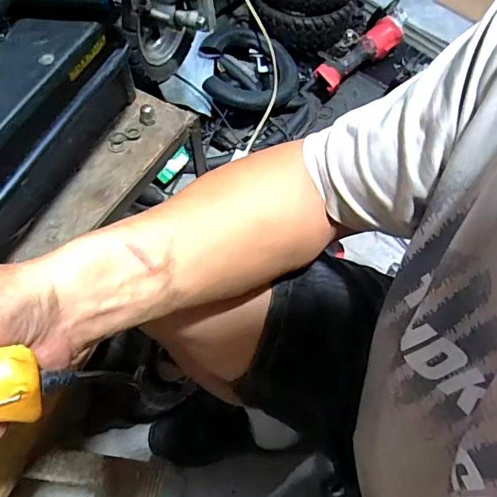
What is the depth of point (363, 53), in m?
1.111
